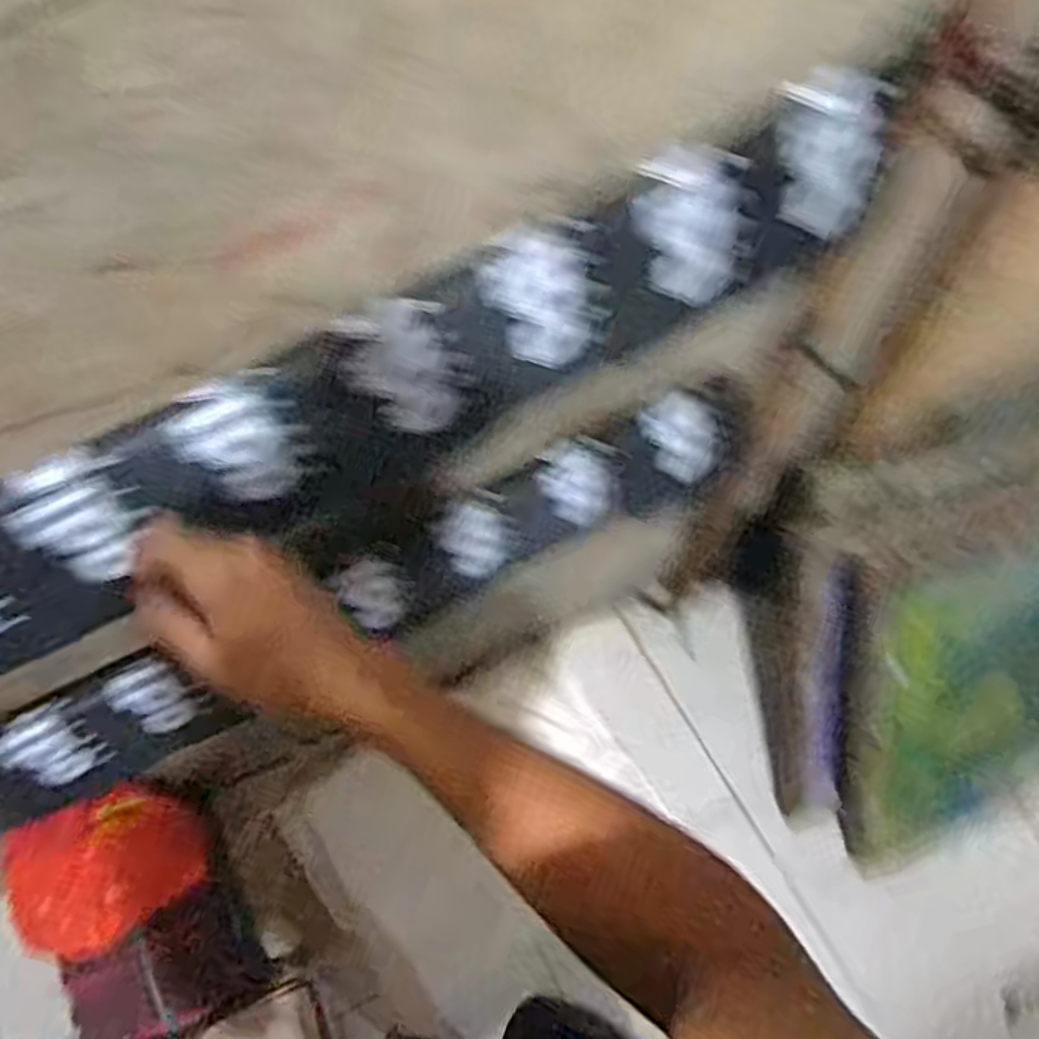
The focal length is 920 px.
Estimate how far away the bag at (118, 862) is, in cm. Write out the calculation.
Edge pixels: (9, 915), (207, 830)
Actual span ≈ 29.6 cm
Span in the image = √((207 - 9)² + (915 - 830)²) = 215 px
Depth = focal length · actual span / span in the image = 920 · 29.6 / 215 = 126.7 cm
